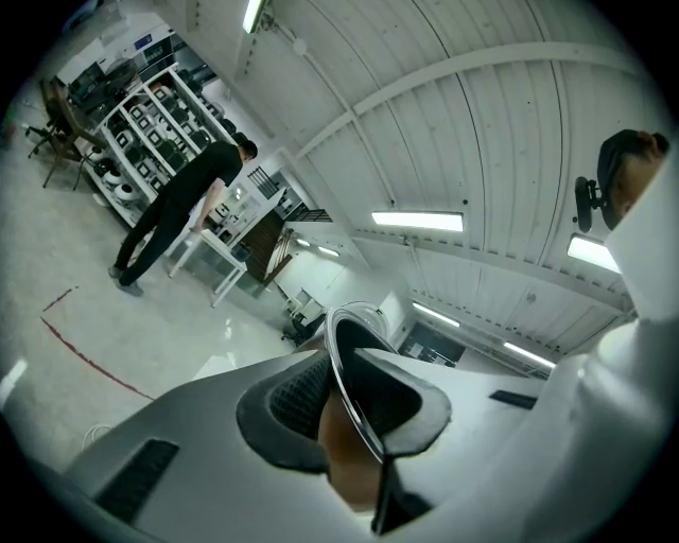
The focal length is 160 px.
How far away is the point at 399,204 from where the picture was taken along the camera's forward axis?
84.44 inches

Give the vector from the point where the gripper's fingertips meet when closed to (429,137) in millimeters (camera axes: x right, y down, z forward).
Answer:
(836, -1333, 1039)

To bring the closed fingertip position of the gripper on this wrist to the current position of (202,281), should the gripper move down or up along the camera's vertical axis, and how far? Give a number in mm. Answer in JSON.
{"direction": "down", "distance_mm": 122}

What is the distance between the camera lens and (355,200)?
2788 millimetres

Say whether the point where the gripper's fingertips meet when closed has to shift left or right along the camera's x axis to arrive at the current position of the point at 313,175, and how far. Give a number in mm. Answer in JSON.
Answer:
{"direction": "left", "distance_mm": 524}

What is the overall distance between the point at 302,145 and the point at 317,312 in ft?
11.85

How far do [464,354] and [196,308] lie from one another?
19.026ft

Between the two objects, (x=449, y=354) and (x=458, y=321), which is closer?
(x=458, y=321)

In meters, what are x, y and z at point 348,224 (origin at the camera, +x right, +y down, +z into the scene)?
(0.174, -1.048, 3.504)

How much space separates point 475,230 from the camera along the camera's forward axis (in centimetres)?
156.0

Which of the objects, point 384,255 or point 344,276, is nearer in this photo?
point 384,255

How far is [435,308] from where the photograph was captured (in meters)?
3.43

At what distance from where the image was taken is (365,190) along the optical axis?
2404 mm

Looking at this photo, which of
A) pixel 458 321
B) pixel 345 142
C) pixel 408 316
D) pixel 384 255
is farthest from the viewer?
pixel 408 316

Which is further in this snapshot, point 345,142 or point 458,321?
point 458,321

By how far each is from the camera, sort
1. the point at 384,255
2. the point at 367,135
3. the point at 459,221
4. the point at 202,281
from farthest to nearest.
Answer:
the point at 384,255, the point at 202,281, the point at 367,135, the point at 459,221

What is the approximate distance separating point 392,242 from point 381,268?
1.44m

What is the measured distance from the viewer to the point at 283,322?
334.1 centimetres

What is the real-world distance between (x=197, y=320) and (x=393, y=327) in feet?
13.46

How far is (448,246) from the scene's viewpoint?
203.8 centimetres

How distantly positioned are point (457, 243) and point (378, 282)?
7.265 ft

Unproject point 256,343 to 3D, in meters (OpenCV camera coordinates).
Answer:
(-1.231, 1.055, 2.064)

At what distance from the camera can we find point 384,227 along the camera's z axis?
2.85 metres

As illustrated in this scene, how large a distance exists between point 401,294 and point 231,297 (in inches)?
147.43

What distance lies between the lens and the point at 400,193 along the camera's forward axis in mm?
1974

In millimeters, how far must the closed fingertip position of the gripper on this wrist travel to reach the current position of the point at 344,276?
4510

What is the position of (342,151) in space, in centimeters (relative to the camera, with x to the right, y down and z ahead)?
(2.1, -174.3, 200.8)
